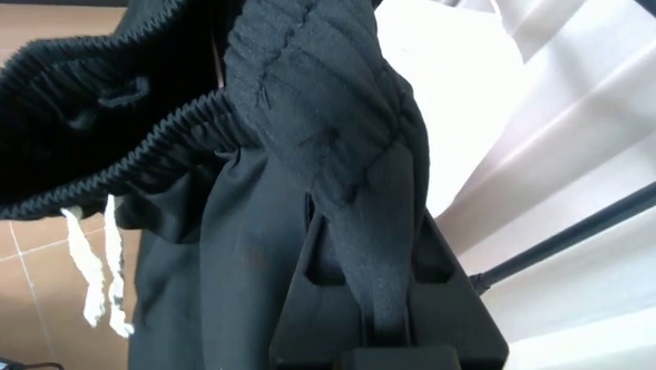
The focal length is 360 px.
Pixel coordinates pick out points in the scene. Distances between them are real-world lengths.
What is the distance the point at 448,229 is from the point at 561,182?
0.969 ft

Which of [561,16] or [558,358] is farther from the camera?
[558,358]

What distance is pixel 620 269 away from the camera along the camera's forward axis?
2.019 ft

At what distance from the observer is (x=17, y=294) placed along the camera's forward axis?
91.7 cm

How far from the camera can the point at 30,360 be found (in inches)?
33.78

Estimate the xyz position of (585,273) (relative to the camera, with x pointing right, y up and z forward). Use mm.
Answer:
(497, -171, 674)

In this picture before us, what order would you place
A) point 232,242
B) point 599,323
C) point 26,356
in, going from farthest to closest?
point 26,356
point 599,323
point 232,242

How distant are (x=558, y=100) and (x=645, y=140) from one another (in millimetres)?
151

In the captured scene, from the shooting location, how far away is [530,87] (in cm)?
63.0

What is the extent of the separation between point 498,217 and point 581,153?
203 mm

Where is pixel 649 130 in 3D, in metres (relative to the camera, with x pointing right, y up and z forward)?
(0.471, 0.079, 0.508)

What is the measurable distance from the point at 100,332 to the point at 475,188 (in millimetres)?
1010

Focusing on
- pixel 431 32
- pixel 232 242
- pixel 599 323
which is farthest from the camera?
pixel 599 323

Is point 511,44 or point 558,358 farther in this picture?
point 558,358

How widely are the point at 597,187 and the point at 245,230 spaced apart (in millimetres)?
643

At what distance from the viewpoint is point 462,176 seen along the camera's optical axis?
664 mm

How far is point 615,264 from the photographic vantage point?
2.053ft

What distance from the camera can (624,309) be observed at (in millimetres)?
615

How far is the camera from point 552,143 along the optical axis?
0.648 meters

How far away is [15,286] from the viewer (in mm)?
923

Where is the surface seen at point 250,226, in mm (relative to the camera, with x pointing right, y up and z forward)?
(-31, -17, 145)

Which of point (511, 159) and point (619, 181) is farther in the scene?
point (511, 159)

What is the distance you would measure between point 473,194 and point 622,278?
1.001ft
